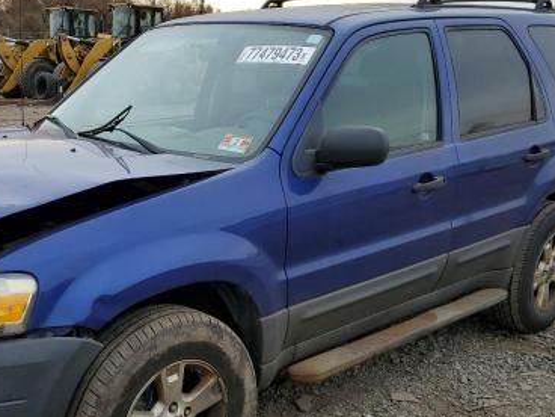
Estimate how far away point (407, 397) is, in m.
3.912
